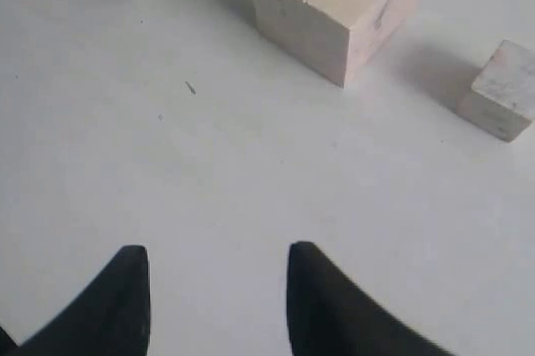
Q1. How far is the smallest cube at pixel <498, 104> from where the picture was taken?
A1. 11.4 inches

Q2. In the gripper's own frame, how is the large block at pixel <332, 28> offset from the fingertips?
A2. 2.9 inches to the right; 1.3 inches up; 7.9 inches forward

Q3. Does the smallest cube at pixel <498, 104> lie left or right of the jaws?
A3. right

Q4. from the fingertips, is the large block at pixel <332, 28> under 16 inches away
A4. yes

